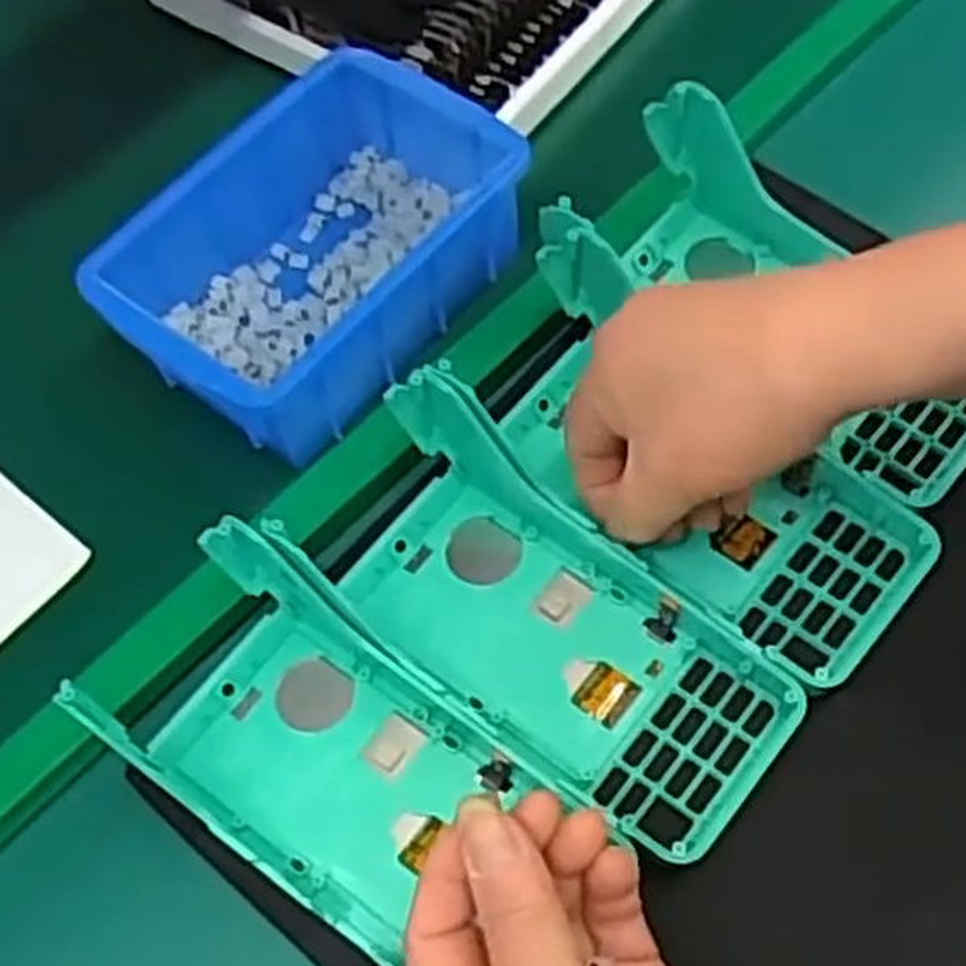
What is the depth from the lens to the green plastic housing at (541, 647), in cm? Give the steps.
Edge pixels: (387, 394), (788, 740)
Physical size across the view ≈ 17.2 cm
Size in pixels = √((788 − 387)² + (740 − 394)²) = 530 px
Focal length ≈ 1150 px
Depth = focal length × physical size / size in pixels = 1150 × 17.2 / 530 = 37.3 cm
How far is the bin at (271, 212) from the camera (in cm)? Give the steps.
Edge pixels: (462, 98), (175, 385)
Physical size across the view ≈ 15.2 cm
Size in pixels = √((462 − 175)² + (385 − 98)²) = 406 px
Depth = focal length × physical size / size in pixels = 1150 × 15.2 / 406 = 43.1 cm
